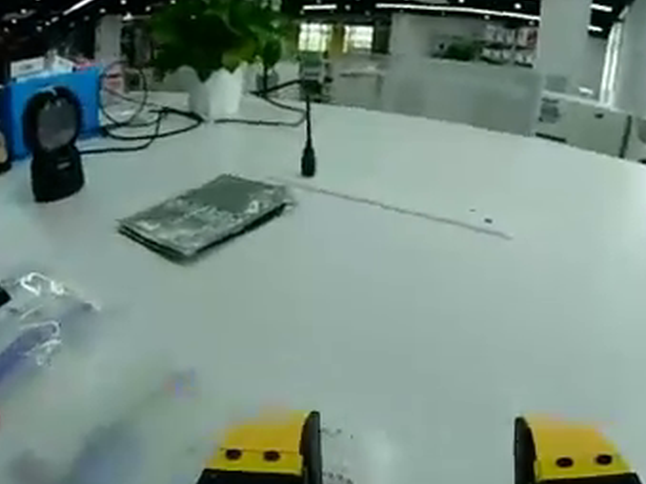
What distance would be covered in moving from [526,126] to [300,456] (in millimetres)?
994

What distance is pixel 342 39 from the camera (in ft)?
15.77

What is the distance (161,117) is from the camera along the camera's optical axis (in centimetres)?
93.2

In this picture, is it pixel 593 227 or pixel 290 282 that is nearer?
pixel 290 282

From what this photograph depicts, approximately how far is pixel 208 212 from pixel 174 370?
0.20m

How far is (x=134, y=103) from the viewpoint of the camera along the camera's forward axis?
1.19 m

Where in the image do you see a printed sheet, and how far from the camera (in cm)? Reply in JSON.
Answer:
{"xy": [338, 483], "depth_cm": 14.9}

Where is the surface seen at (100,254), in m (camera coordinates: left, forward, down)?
(0.203, 0.324, 0.013)

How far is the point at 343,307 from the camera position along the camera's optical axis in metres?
0.26

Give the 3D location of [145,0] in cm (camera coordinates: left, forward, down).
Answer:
(315.0, 524.6, -368.1)

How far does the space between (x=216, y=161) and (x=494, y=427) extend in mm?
517

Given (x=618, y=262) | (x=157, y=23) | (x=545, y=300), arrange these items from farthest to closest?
(x=157, y=23)
(x=618, y=262)
(x=545, y=300)

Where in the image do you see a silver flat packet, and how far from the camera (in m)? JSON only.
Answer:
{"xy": [204, 214], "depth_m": 0.381}

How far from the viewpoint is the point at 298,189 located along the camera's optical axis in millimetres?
463

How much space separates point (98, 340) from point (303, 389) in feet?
0.46

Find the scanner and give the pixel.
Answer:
[52, 117]

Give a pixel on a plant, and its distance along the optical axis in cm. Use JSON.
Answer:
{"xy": [212, 40], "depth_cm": 79.4}

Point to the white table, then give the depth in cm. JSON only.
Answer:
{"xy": [603, 307], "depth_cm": 24.2}

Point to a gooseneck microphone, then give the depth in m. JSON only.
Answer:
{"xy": [307, 149], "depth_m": 0.481}

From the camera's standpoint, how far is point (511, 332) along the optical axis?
0.23 m

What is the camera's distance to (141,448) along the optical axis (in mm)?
159

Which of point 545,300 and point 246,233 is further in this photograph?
point 246,233

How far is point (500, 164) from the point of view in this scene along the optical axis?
0.58 meters
